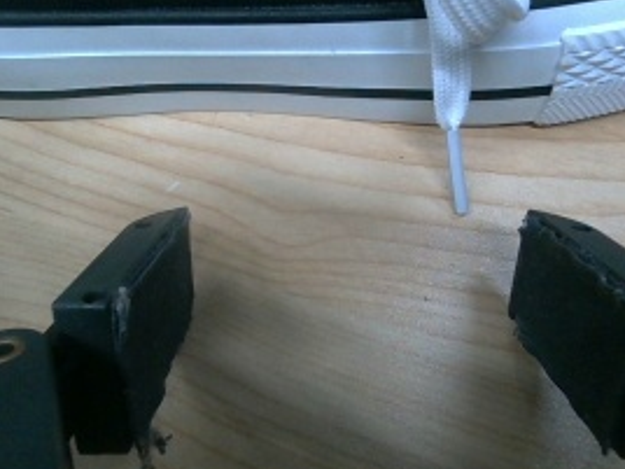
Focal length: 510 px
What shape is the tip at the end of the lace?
Thin and straight, like a narrow rod

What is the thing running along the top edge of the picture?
It is the side of a sneaker, with a white sole that has a dark stripe.

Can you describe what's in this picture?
Two dark gripper fingers reach over a light wooden surface toward the side of a black-and-white sneaker with a white lace hanging down.

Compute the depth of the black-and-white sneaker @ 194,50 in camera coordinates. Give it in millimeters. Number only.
110

